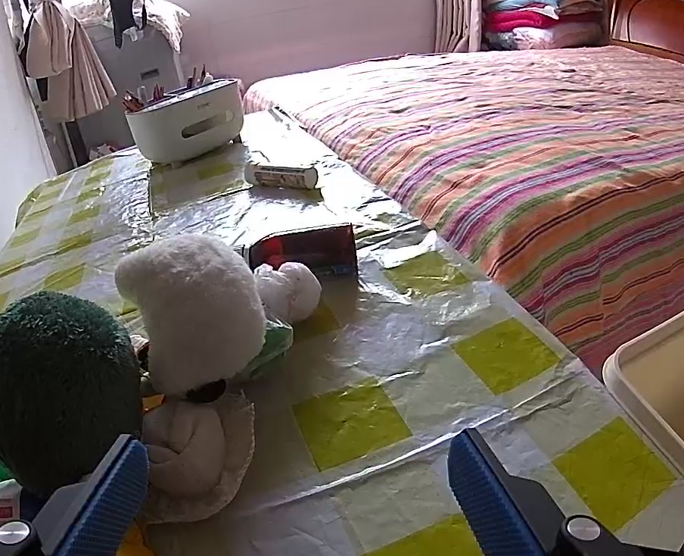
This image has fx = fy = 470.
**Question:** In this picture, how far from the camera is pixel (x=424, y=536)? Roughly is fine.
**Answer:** Approx. 19 centimeters

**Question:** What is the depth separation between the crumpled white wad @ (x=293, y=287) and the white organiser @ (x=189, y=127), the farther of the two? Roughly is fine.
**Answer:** Approx. 43 centimeters

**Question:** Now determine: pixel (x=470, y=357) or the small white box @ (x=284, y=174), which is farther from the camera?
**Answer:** The small white box @ (x=284, y=174)

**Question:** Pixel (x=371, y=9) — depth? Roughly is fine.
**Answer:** Approx. 262 centimeters

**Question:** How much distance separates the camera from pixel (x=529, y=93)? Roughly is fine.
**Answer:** Approx. 93 centimeters

